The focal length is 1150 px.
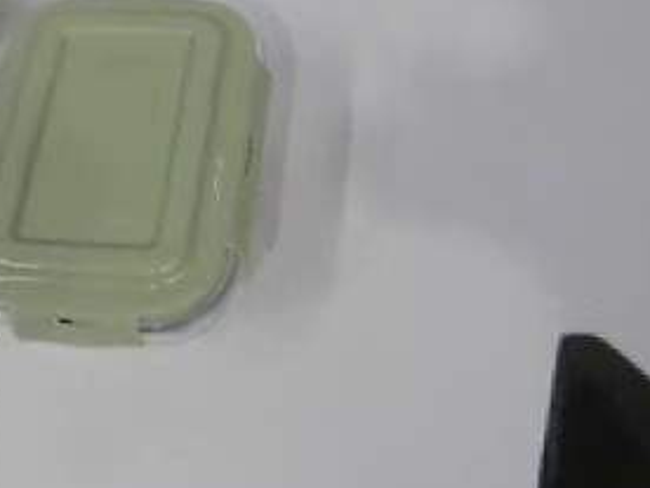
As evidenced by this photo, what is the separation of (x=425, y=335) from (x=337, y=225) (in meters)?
0.059

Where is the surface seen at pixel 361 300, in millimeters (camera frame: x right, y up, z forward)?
(14, -22, 455)

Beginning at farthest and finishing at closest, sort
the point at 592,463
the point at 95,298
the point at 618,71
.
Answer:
the point at 618,71
the point at 95,298
the point at 592,463

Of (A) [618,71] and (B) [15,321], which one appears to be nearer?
(B) [15,321]

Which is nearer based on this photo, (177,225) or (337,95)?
(177,225)

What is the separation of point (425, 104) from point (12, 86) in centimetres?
17.4

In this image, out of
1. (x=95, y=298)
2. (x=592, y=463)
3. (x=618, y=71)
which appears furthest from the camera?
(x=618, y=71)

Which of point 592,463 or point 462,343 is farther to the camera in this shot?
point 462,343

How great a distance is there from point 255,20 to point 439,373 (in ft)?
0.621

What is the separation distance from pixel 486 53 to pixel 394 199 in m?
0.084

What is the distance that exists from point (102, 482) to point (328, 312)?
10.6 cm

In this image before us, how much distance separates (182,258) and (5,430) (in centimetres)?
10.3

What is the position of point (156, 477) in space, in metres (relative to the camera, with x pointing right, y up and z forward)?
(-0.062, -0.085, 0.426)

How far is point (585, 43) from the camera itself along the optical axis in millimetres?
507

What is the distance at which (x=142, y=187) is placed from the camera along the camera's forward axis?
0.415 meters

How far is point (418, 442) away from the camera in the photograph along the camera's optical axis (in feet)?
1.402

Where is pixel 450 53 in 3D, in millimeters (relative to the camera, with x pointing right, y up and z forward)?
(56, 84, 509)

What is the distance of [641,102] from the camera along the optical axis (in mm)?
491

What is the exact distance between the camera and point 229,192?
0.416 metres

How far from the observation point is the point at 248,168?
429 mm

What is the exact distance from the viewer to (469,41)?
511mm

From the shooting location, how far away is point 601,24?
0.511 metres

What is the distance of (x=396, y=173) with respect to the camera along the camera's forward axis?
48.2 cm
